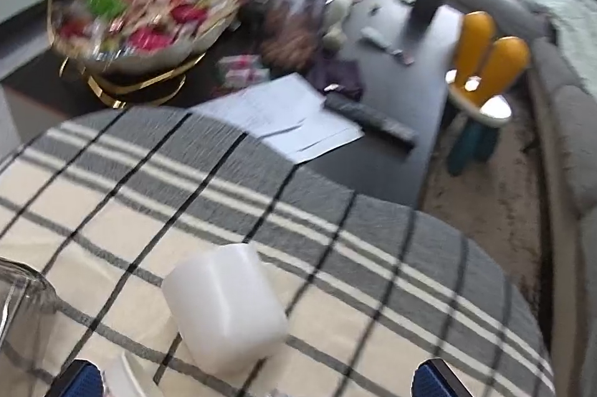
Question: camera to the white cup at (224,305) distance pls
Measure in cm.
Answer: 21.9 centimetres

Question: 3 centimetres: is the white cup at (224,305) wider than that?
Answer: yes

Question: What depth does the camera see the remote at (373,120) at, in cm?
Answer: 54.4 centimetres

